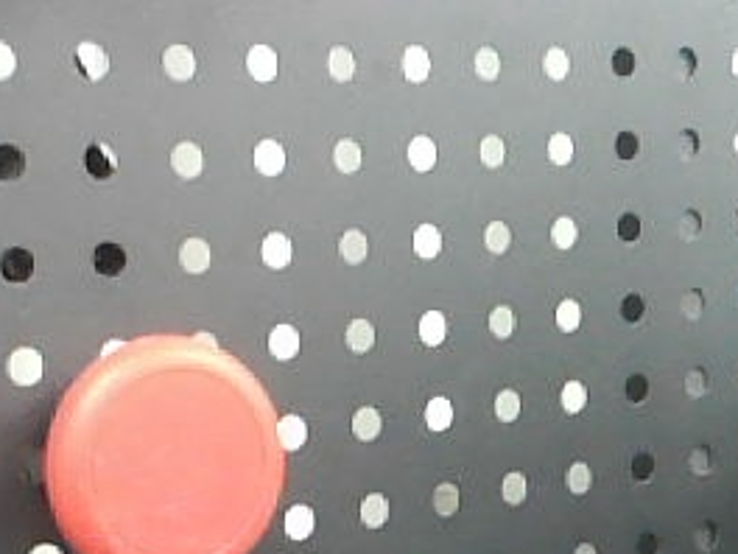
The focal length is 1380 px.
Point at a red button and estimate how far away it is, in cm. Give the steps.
Pixel: (166, 468)
Edge pixels: (46, 464), (283, 464)
Size in the image = 283 - 46 = 237 px
Physical size: about 3.8 cm
Distance from the camera = focal length * physical size / size in the image = 1380 * 3.8 / 237 = 22.1 cm
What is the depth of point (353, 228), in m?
0.247
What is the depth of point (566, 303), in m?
0.271
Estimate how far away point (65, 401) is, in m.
0.213
